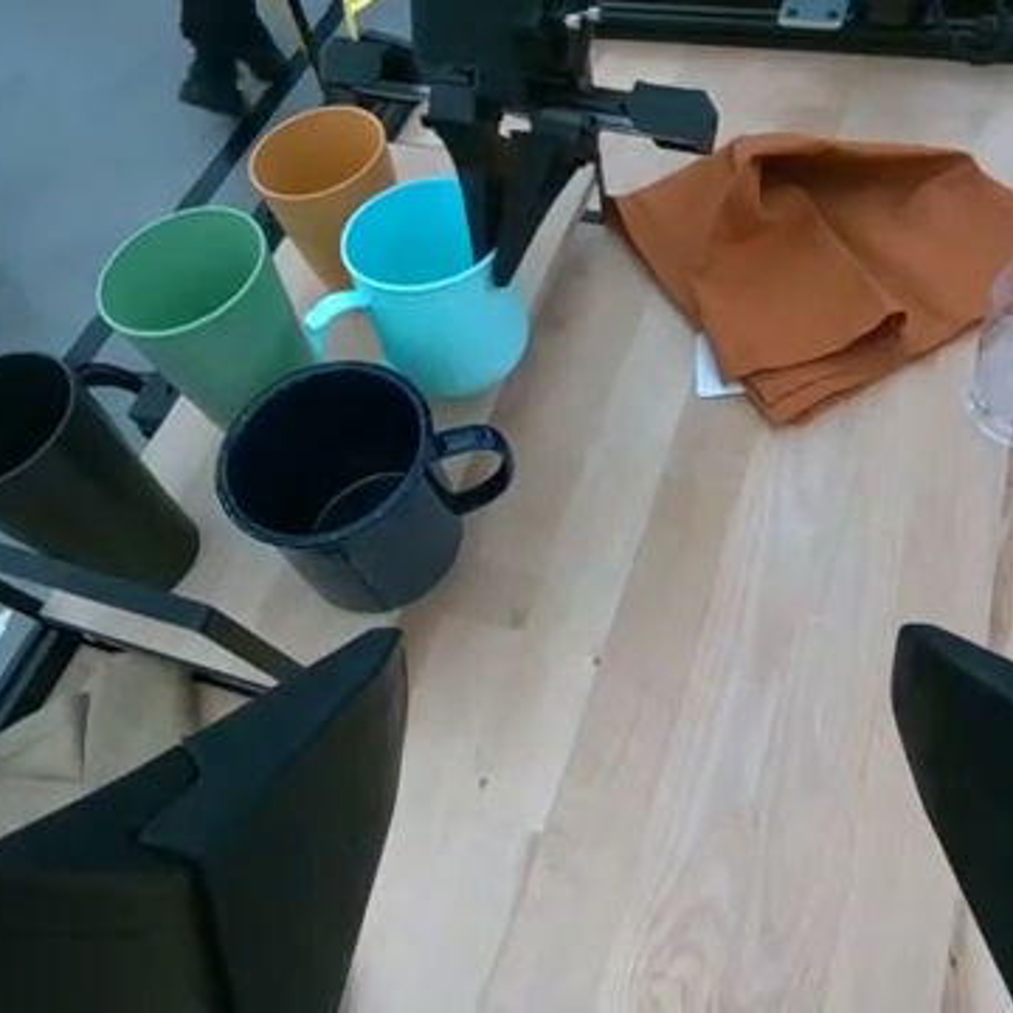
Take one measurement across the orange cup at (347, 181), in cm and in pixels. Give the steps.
Real span ≈ 7.0 cm
Opposite edges: (284, 225), (389, 154)
Span in pixels = √((389 - 284)² + (225 - 154)²) = 127 px
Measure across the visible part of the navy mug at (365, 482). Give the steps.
Real span ≈ 12.4 cm
Opposite edges: (253, 400), (460, 551)
Span in pixels = √((460 - 253)² + (551 - 400)²) = 256 px
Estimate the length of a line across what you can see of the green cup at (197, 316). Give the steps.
Real span ≈ 7.5 cm
Opposite edges: (146, 356), (271, 261)
Span in pixels = √((271 - 146)² + (356 - 261)²) = 157 px
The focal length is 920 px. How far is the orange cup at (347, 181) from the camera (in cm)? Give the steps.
Depth = focal length · real span / span in pixels = 920 · 7.0 / 127 = 50.7 cm
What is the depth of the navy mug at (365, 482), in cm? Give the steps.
Depth = focal length · real span / span in pixels = 920 · 12.4 / 256 = 44.6 cm
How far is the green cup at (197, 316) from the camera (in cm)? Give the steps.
Depth = focal length · real span / span in pixels = 920 · 7.5 / 157 = 43.9 cm
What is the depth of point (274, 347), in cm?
46.1
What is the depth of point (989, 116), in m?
0.661
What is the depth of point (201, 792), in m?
0.066
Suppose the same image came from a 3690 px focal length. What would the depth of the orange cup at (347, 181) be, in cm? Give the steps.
Depth = focal length · real span / span in pixels = 3690 · 7.0 / 127 = 203.4 cm
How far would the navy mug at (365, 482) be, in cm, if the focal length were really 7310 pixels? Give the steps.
Depth = focal length · real span / span in pixels = 7310 · 12.4 / 256 = 354.1 cm
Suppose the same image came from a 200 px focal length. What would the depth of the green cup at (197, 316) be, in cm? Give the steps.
Depth = focal length · real span / span in pixels = 200 · 7.5 / 157 = 9.6 cm
